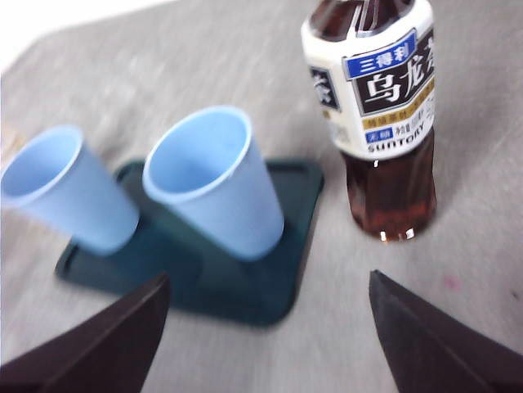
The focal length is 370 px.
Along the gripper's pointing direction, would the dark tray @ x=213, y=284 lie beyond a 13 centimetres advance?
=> Yes
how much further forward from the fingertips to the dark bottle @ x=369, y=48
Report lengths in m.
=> 0.067
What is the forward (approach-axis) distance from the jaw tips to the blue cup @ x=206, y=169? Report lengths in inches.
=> 7.8
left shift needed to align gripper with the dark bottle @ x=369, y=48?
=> No
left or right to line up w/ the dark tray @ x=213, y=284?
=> left
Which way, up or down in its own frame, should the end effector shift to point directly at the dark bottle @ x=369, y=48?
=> up
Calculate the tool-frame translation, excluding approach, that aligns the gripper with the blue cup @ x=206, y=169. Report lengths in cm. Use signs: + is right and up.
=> -5.3, -2.2
